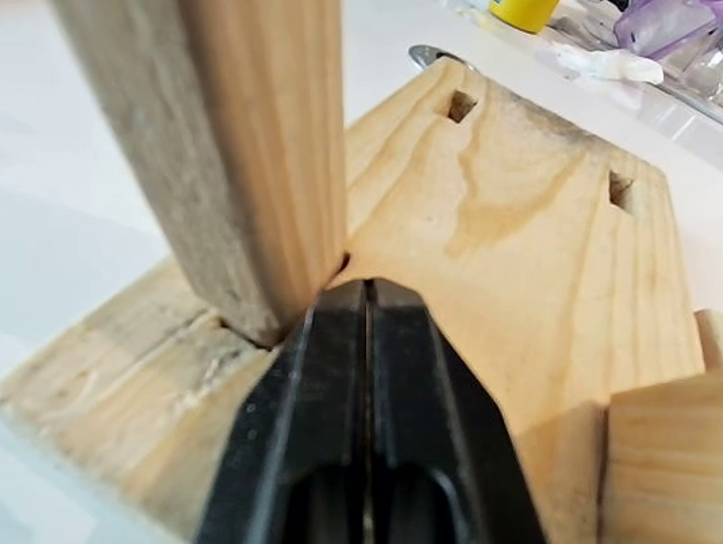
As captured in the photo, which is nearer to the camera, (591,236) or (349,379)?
(349,379)

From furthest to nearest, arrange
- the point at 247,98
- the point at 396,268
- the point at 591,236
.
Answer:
the point at 591,236, the point at 396,268, the point at 247,98

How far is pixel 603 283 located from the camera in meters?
0.130

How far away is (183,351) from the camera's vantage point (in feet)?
0.269

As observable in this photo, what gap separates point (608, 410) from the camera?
0.097 meters

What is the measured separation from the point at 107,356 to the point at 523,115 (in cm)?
19.6

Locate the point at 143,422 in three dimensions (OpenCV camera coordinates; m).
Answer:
(-0.039, 0.027, 0.073)

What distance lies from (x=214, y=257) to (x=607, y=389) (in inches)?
3.84

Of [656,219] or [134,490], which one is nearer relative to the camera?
[134,490]

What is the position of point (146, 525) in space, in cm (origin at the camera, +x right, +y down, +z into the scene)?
(-3.8, 4.5, 7.2)

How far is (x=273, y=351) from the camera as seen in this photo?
85mm

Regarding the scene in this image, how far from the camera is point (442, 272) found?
113mm

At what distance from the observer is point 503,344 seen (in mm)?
102

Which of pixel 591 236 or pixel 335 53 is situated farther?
pixel 591 236

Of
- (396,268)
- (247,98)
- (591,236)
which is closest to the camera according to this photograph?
(247,98)

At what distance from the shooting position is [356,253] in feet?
0.366

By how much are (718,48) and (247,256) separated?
72.3 centimetres

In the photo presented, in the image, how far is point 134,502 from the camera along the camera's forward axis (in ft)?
0.221

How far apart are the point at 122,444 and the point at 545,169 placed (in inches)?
6.62

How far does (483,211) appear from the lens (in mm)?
134

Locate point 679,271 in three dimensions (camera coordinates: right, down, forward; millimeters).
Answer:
(115, 0, 150)

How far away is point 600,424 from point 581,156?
5.39 inches

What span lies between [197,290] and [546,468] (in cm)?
8.0
